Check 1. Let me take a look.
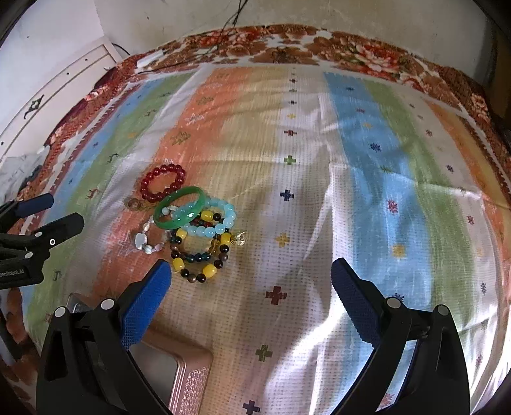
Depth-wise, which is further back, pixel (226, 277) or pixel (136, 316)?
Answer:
Pixel (226, 277)
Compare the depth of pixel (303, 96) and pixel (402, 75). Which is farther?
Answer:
Pixel (402, 75)
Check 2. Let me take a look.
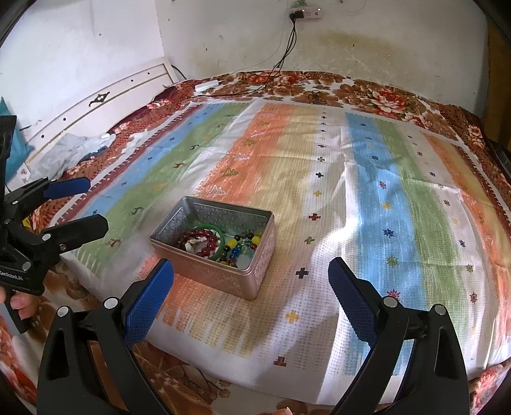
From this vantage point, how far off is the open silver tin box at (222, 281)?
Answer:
21.5 cm
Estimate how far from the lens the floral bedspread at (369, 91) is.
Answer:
73.2 cm
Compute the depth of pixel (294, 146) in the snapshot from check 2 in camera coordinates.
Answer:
48.1 cm
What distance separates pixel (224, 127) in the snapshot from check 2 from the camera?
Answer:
61.0 cm
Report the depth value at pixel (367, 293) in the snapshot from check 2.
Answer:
7.4 cm
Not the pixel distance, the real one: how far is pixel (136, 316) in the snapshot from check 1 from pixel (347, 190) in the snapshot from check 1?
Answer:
23.9 cm
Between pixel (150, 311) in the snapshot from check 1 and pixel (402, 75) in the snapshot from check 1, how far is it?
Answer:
85.0 cm
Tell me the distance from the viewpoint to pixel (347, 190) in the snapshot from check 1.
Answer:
22.7 cm
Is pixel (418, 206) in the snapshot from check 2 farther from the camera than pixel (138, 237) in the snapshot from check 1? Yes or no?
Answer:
Yes
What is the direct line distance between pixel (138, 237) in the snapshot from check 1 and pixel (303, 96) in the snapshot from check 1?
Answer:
39.3 cm
